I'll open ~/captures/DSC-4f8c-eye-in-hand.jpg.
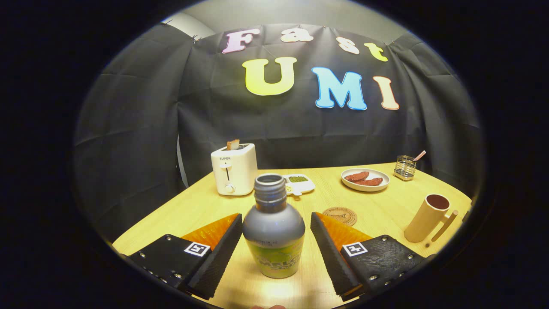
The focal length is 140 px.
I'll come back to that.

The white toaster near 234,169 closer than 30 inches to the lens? Yep
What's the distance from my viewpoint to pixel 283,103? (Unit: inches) 26.5 inches
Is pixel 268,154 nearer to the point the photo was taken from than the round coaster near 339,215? Nope
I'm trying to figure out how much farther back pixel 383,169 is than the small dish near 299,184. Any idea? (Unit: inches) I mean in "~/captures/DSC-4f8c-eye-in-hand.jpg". 3.8 inches
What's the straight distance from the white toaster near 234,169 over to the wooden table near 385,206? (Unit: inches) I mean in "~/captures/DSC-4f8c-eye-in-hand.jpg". 17.4 inches
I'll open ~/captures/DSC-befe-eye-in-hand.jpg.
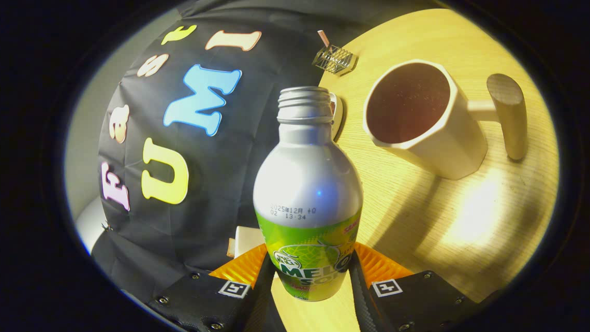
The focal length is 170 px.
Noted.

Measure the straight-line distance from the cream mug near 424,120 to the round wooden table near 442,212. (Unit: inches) 4.4 inches
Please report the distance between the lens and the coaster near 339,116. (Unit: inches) 14.8 inches
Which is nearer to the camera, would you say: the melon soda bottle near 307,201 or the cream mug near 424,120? The melon soda bottle
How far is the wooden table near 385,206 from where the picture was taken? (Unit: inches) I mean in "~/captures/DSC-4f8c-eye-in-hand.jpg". 10.9 inches
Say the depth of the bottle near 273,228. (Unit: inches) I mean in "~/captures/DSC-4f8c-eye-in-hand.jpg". 4.1 inches
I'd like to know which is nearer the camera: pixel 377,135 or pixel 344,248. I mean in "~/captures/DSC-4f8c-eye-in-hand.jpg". Pixel 344,248
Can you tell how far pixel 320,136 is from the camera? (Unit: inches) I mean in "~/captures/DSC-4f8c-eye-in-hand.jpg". 27.8 inches
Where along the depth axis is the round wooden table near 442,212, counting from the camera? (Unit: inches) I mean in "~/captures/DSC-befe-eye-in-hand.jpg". 4.7 inches
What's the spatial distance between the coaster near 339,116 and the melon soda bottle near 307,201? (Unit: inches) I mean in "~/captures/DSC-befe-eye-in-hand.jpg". 13.9 inches
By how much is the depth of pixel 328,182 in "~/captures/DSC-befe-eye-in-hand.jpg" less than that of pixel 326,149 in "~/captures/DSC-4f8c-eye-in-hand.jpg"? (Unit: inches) 25.5 inches
